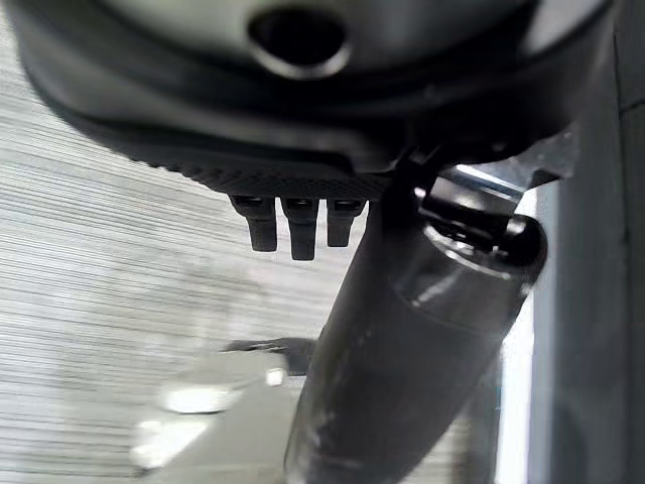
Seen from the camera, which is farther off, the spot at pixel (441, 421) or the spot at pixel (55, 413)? The spot at pixel (55, 413)
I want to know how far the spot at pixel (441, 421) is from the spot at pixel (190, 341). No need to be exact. 56 centimeters
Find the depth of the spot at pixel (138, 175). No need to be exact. 55 centimeters
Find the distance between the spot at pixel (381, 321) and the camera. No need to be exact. 7 centimeters
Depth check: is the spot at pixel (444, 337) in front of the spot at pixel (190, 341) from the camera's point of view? Yes
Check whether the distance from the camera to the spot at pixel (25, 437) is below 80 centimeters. Yes
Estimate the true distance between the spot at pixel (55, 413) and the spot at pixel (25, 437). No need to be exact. 5 centimeters
